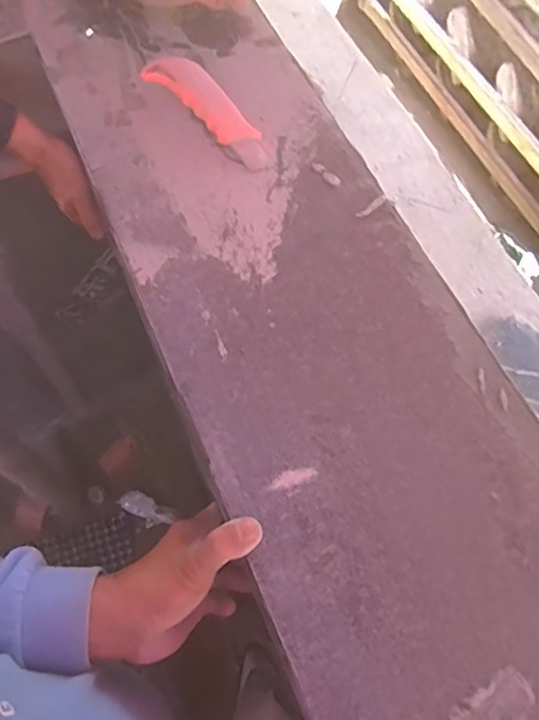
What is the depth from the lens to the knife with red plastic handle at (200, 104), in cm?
48.7
